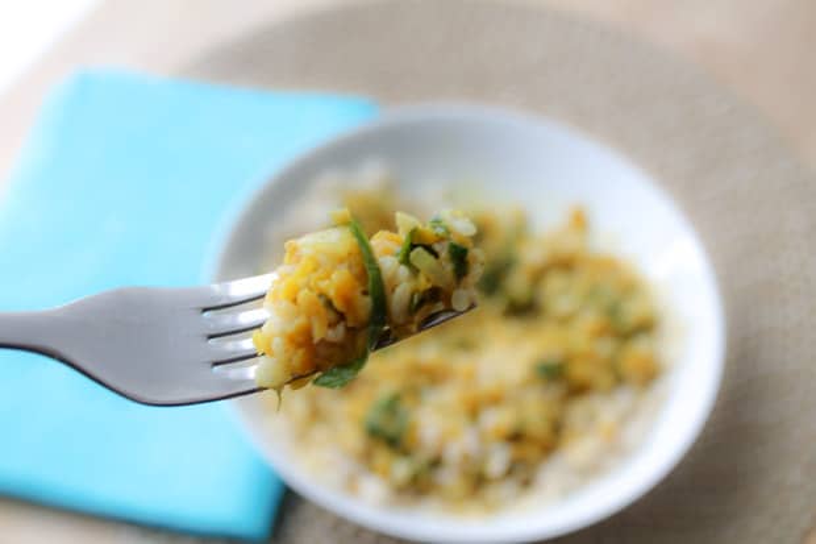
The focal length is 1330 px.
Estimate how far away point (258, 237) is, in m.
0.335
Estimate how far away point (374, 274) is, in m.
0.243
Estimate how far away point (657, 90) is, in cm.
37.4
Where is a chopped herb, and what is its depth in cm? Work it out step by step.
Location: (374, 319)
Opposite edges: (342, 386), (358, 223)
Apparent size = sqrt((358 - 342)^2 + (386 - 223)^2) = 164 px
Real size ≈ 3.0 cm
Depth = focal length * real size / apparent size = 1330 * 3.0 / 164 = 24.3 cm
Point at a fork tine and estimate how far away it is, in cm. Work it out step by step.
Location: (234, 291)
Opposite edges: (200, 300), (277, 275)
Apparent size = sqrt((277 - 200)^2 + (300 - 275)^2) = 81 px
Real size ≈ 1.5 cm
Depth = focal length * real size / apparent size = 1330 * 1.5 / 81 = 24.6 cm
